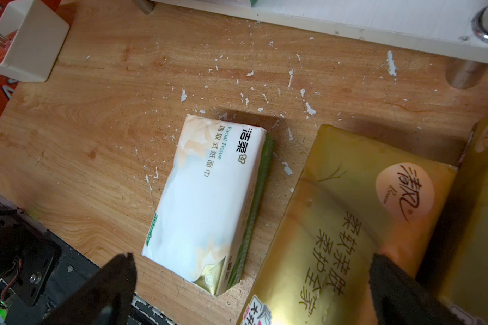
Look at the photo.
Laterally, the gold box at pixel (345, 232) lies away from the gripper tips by five centimetres right.
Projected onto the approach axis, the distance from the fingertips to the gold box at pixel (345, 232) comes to four centimetres.
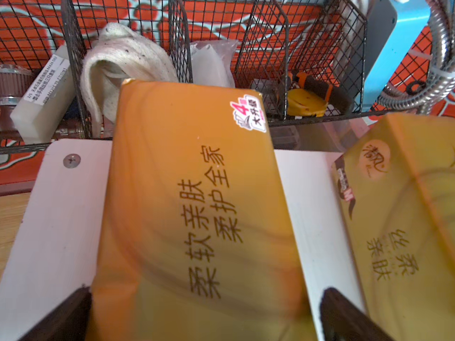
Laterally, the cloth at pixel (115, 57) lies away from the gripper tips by seven centimetres left.
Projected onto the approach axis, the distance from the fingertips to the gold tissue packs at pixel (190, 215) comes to one centimetre.
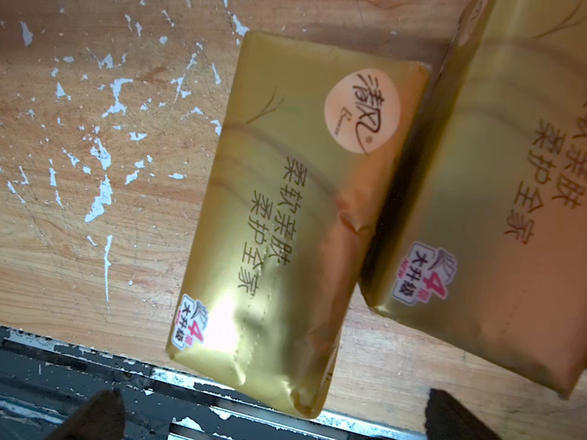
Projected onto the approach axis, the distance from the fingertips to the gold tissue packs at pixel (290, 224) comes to six centimetres.
